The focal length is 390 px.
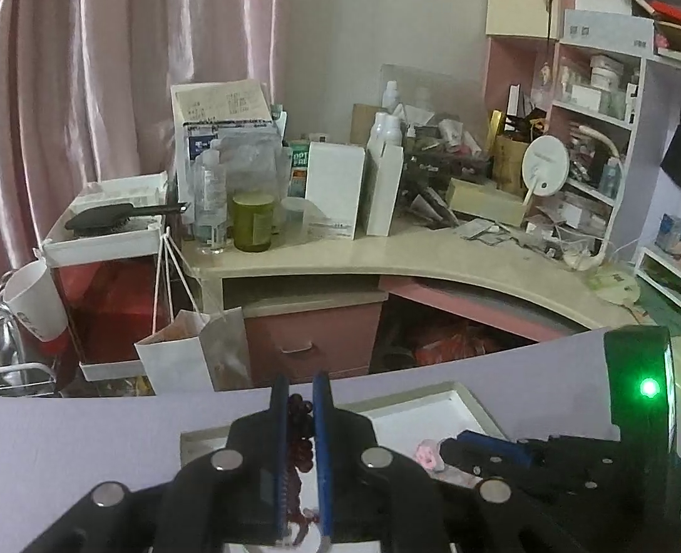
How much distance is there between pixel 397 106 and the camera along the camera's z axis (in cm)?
96.7

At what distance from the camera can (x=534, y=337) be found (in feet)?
2.348

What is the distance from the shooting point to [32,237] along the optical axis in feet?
2.465

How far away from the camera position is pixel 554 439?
0.217m

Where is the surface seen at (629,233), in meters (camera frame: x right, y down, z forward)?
(0.775, -0.121, 0.806)

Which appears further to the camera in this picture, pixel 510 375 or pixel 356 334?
pixel 356 334

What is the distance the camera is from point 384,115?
0.920 meters

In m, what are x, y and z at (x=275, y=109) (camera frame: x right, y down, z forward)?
(-0.134, -0.362, 0.767)

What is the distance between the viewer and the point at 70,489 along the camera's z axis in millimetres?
243

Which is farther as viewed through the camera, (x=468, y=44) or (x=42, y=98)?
(x=468, y=44)

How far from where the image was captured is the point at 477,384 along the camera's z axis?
44.4 centimetres

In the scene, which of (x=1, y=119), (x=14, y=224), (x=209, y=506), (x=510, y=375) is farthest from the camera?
(x=14, y=224)

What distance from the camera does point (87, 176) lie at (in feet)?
2.548

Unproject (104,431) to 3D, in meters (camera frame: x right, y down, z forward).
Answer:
(-0.233, 0.156, 0.309)

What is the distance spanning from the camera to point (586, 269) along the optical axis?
814 millimetres

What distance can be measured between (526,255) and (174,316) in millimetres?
790

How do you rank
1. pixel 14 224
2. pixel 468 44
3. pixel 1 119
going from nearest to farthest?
pixel 1 119 → pixel 14 224 → pixel 468 44

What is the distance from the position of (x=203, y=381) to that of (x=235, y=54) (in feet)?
2.526

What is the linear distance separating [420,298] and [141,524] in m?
0.760

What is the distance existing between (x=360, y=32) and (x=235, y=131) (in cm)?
52.6

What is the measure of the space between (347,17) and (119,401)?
101.9 centimetres

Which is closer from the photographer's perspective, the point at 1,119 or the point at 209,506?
the point at 209,506

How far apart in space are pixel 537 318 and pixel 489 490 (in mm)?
768
